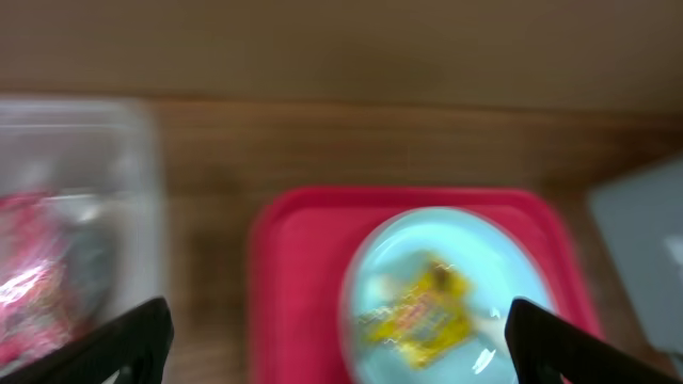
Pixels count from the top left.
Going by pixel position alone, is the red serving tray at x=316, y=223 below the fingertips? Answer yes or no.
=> no
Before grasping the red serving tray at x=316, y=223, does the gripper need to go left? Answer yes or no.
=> yes
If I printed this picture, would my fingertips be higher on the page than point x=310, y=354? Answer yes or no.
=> yes
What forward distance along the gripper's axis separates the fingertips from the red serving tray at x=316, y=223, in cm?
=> 18
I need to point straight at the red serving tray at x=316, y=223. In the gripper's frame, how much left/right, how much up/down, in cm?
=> 2 left, 8 down
